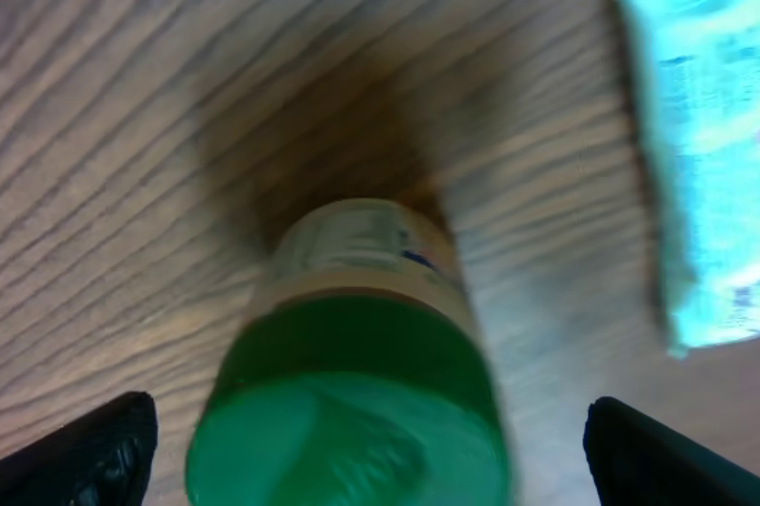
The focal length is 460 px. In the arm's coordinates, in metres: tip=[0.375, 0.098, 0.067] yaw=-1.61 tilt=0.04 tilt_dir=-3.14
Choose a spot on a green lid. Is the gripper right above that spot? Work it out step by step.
Green lid: at (348, 420)
Spot straight below the gripper: (373, 418)
Gap right in the picture ~ -0.005 m
Gap up in the picture ~ 0.013 m
Picture right, in the arm's axes = (cos(yaw), sin(yaw)) = (cos(-1.61), sin(-1.61)) = (-0.039, -0.999)
Picture up, in the arm's axes = (-sin(yaw), cos(yaw)) = (0.999, -0.039)
Move = gap right * picture right + gap up * picture up = -0.005 * (-0.039, -0.999) + 0.013 * (0.999, -0.039) = (0.013, 0.004) m
Goal = tip + move = (0.375, 0.098) + (0.013, 0.004) = (0.388, 0.102) m
Distance to move = sqrt(0.013**2 + 0.004**2) = 0.014 m
Lined up (within 0.02 m)? 0.014 < 0.02, so yes
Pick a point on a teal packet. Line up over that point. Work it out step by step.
Teal packet: at (731, 65)
Spot straight below the gripper: (373, 418)
Gap right in the picture ~ 0.087 m
Gap up in the picture ~ 0.065 m
Picture right, in the arm's axes = (cos(yaw), sin(yaw)) = (cos(-1.61), sin(-1.61)) = (-0.039, -0.999)
Picture up, in the arm's axes = (-sin(yaw), cos(yaw)) = (0.999, -0.039)
Move = gap right * picture right + gap up * picture up = 0.087 * (-0.039, -0.999) + 0.065 * (0.999, -0.039) = (0.062, -0.089) m
Goal = tip + move = (0.375, 0.098) + (0.062, -0.089) = (0.437, 0.009) m
Distance to move = sqrt(0.062**2 + (-0.089)**2) = 0.108 m
Lined up before moving (within 0.02 m)? 0.108 >= 0.02, so no
